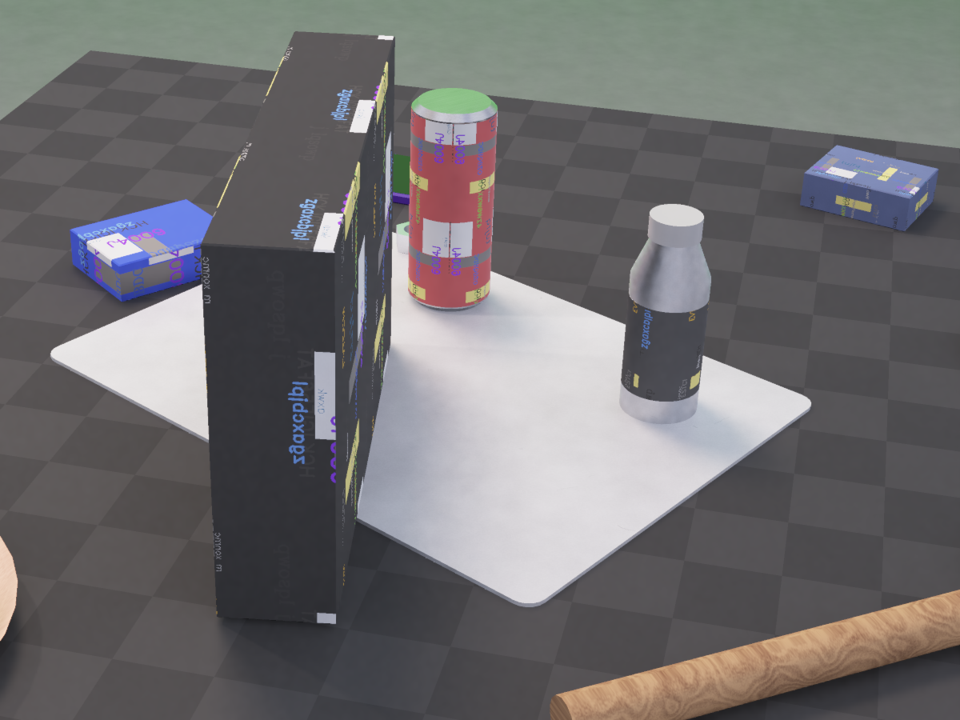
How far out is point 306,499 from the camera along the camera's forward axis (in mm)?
800

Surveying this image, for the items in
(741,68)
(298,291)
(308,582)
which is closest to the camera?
(298,291)

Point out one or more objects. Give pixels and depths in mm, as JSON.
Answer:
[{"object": "box", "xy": [299, 327], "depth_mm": 757}]

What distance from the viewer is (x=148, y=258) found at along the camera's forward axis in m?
1.120

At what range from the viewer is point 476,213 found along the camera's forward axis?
1.089 metres

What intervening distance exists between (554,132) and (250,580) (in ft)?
2.199

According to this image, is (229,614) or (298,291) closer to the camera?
(298,291)

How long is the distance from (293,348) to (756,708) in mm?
265

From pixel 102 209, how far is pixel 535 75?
2.383 meters

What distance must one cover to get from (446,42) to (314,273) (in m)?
3.035

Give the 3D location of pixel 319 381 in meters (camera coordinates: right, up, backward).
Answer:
(-0.070, -0.009, -0.770)

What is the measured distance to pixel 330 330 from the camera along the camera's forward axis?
757 mm

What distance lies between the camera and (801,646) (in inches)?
31.34

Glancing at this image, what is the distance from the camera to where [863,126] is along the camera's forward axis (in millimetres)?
3369

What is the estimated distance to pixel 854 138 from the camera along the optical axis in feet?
4.653

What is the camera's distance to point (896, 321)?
3.733 feet

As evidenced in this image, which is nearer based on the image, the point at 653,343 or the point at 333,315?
the point at 333,315

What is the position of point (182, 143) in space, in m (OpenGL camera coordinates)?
(-0.231, 0.167, -1.357)
